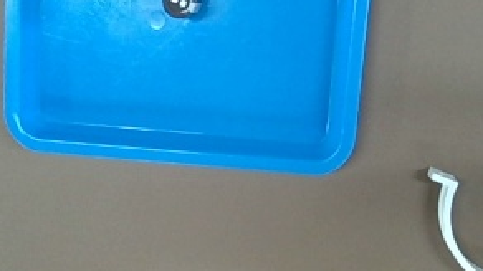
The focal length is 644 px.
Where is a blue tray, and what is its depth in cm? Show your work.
Pixel: (38, 37)
Endpoints: (5, 6), (368, 32)
Size in pixels = √((368 - 5)² + (32 - 6)²) = 364 px
Actual size ≈ 33.5 cm
Depth = focal length × actual size / size in pixels = 644 × 33.5 / 364 = 59.3 cm
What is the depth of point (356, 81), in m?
0.594
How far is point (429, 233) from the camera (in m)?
0.644
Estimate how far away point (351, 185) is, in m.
0.638
